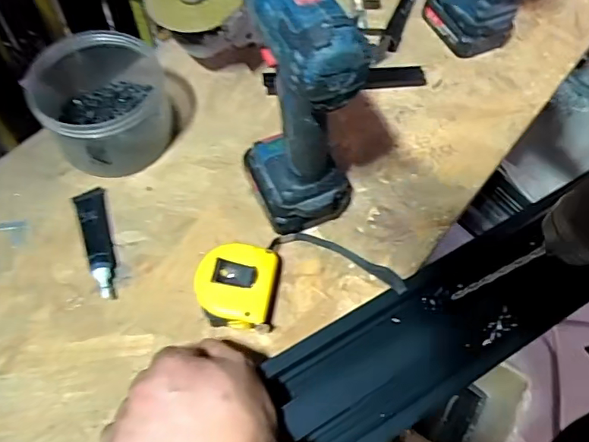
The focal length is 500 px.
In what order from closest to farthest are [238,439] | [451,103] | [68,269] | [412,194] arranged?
[238,439] < [68,269] < [412,194] < [451,103]

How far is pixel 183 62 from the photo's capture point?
556 millimetres

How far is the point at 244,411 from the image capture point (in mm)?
309

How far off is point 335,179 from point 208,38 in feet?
0.65

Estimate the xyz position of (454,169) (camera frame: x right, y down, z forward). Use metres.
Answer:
(0.159, -0.051, 0.500)

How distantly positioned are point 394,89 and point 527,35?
0.646 feet

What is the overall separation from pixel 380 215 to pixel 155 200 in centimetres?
21.1

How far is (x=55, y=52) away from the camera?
0.47 meters

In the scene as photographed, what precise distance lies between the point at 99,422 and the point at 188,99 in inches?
12.65

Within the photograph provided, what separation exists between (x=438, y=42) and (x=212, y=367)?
1.519 feet

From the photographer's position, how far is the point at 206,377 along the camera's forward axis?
31.6 cm

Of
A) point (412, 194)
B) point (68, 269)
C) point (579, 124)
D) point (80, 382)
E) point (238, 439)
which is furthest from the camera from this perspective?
point (579, 124)

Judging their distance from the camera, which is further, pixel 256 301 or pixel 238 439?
pixel 256 301

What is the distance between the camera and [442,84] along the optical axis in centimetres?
55.5

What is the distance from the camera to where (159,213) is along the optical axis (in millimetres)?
464

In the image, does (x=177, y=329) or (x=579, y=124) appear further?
(x=579, y=124)

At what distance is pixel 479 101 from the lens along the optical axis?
548mm

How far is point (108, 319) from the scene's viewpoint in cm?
41.2

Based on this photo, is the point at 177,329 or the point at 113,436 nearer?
the point at 113,436

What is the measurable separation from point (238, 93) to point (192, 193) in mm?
132

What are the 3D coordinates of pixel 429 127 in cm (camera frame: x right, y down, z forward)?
(14.1, -9.7, 52.3)

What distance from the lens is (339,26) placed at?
277mm

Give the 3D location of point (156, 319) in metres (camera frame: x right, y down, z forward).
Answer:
(-0.113, 0.081, 0.413)
